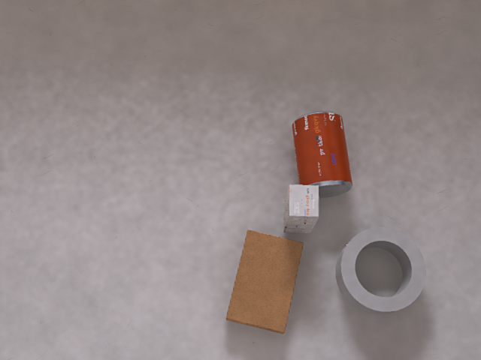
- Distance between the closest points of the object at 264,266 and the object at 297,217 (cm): 1.5
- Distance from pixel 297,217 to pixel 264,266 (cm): 9.2
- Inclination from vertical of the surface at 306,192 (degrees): 90
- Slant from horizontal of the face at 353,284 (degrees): 0
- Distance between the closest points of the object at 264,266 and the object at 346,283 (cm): 5.3
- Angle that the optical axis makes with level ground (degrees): 73
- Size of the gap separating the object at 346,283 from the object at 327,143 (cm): 6.2
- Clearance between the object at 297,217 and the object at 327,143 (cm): 0.6
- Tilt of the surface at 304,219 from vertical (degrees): 2
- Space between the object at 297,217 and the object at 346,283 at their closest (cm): 5.1
